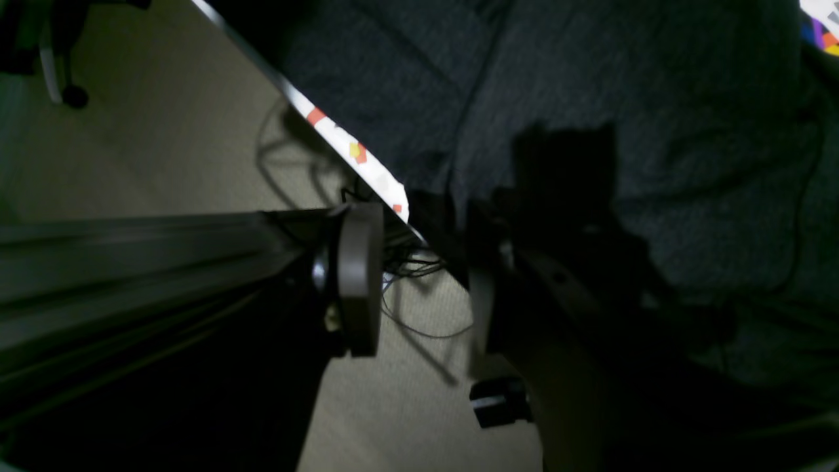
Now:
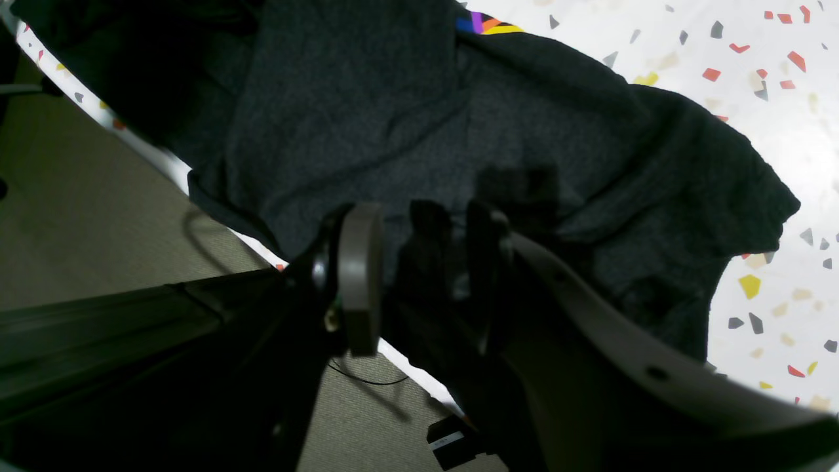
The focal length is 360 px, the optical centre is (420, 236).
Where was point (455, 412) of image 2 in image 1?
hidden
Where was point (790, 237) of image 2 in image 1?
out of view
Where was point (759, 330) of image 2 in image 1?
out of view
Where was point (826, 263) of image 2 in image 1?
out of view
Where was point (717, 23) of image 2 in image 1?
out of view
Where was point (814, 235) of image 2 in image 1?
out of view
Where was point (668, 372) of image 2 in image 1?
on the gripper
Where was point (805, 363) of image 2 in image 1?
out of view
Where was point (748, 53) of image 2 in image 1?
out of view
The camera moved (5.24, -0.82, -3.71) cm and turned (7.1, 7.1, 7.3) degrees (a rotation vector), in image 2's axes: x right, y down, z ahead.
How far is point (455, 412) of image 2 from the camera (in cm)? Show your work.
Same point in image 1: hidden, so can't triangulate
Estimated depth: about 21.6 cm
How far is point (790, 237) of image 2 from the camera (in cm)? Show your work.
Same point in image 1: out of view, so can't triangulate
Estimated depth: about 20.5 cm
